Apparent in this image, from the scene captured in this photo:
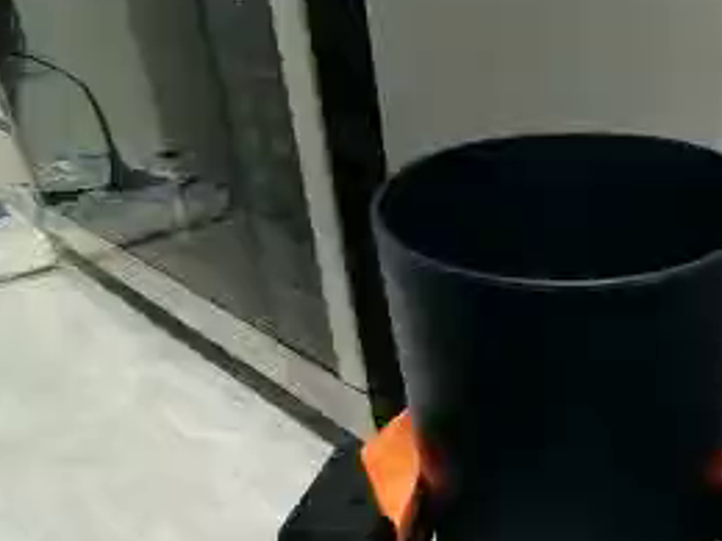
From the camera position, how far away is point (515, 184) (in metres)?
0.169

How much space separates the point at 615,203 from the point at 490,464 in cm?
8.2

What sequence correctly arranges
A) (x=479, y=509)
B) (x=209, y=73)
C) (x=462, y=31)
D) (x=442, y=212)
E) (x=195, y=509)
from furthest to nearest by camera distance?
(x=195, y=509) → (x=209, y=73) → (x=462, y=31) → (x=442, y=212) → (x=479, y=509)

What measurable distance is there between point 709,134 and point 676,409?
0.468m

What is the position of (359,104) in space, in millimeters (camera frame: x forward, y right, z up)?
(302, 1, 71)

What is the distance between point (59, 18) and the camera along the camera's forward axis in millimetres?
503

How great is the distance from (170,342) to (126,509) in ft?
0.633

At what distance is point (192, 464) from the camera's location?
0.429 meters

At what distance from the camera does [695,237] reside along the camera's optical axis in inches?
5.75

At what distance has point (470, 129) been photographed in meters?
0.341

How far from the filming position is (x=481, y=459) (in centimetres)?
11.8

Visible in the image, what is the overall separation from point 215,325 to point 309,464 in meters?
0.128

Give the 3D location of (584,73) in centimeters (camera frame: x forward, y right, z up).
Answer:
(38.1, 13.0, 11.8)

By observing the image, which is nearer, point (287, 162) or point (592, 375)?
point (592, 375)

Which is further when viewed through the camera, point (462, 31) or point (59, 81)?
point (59, 81)

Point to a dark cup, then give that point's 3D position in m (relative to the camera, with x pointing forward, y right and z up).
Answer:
[570,356], at (0.098, 0.032, -0.013)

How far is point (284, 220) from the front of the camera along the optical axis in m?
0.353

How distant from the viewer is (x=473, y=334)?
105mm
